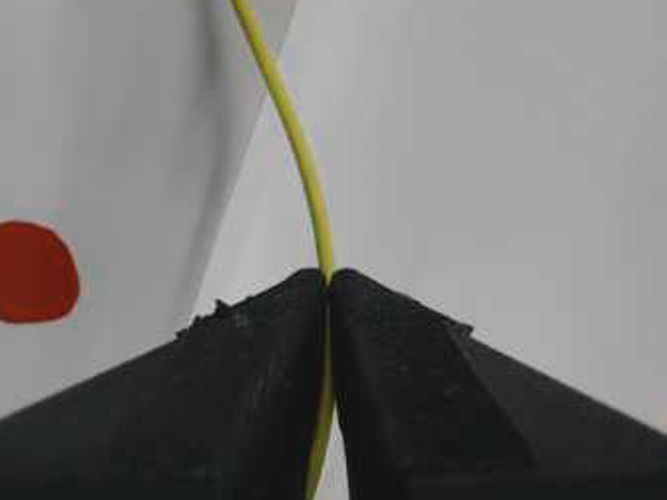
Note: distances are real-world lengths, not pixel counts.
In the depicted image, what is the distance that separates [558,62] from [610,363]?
5.4 centimetres

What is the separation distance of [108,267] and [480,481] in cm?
11.8

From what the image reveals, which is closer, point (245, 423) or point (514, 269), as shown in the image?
point (245, 423)

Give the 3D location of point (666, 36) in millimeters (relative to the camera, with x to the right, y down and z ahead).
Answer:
(55, -35, 209)

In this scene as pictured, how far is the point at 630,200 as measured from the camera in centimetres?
21.5

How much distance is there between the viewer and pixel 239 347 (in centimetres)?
11.6

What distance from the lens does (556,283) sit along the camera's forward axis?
0.217 m

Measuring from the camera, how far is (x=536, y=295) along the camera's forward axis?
0.713 feet

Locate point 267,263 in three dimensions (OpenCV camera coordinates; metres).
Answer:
(-0.011, 0.002, 0.211)

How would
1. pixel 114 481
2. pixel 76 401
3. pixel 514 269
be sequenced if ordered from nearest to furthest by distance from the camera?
pixel 114 481, pixel 76 401, pixel 514 269

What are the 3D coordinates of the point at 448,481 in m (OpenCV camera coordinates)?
(0.007, 0.014, 0.077)

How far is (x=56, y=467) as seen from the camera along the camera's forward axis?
78 millimetres

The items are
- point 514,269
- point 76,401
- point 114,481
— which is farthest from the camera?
point 514,269

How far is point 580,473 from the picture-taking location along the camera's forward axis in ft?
0.257

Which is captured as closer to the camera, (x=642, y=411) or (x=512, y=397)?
(x=512, y=397)

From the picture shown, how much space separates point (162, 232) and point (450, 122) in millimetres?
53

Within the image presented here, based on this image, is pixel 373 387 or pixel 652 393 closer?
pixel 373 387

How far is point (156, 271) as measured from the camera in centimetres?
18.8

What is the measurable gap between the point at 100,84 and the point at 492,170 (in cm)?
6.8

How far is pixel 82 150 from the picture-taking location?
7.17 inches

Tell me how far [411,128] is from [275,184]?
0.024 m

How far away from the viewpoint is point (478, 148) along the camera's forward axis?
21.0cm

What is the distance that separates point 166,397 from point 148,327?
9.4 centimetres
